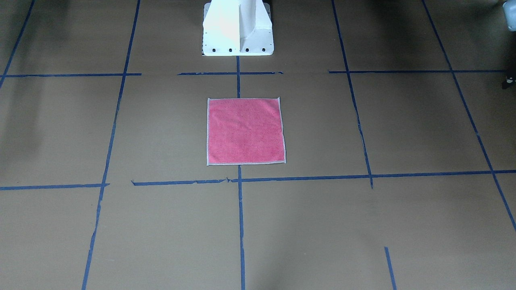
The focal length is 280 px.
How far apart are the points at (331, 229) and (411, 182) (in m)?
0.300
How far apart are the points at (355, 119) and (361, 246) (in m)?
0.407
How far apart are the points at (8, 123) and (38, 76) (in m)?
0.188
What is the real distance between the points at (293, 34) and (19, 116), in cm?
97.7
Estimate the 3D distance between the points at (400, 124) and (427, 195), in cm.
24.6
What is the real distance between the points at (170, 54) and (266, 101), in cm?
40.0
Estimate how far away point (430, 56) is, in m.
1.073
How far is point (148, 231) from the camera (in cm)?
76.5
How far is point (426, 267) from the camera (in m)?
0.758
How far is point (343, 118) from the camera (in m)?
0.942
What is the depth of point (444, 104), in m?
0.979
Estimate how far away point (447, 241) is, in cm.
78.6
